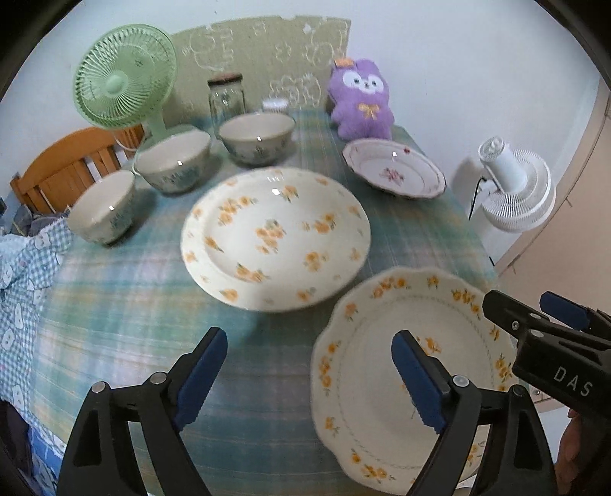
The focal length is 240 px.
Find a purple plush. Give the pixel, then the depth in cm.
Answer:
[361, 101], 37.8 cm

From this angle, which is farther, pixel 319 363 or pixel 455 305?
pixel 455 305

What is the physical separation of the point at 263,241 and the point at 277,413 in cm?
18.1

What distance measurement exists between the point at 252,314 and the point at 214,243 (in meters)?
0.090

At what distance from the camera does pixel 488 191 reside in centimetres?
50.8

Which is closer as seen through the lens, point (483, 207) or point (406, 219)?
point (406, 219)

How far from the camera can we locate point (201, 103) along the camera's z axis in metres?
0.452

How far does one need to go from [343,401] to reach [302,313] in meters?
0.093

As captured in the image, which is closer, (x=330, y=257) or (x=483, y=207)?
(x=330, y=257)

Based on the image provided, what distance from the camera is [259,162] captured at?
1.129ft

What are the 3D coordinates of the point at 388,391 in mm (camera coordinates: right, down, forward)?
(72, 111, 178)

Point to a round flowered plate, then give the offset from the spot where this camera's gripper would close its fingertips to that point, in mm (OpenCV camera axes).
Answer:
(275, 237), offset (-37, -68, 139)

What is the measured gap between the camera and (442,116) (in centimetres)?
48.7

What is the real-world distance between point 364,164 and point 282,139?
0.482 feet

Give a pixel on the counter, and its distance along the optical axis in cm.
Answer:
(126, 317), 20.6 cm

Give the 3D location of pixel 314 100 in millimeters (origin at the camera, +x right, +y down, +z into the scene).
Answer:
(16, -416, 481)

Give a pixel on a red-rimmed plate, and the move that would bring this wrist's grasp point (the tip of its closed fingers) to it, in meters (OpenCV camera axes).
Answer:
(393, 174), offset (0.147, -0.192, 0.231)

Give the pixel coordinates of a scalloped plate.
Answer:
(382, 382)

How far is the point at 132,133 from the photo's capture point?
0.435 meters

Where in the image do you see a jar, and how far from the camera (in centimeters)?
(226, 97), 34.5 centimeters

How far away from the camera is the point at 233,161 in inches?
14.72

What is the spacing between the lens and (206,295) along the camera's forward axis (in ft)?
0.752

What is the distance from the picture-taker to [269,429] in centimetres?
16.2
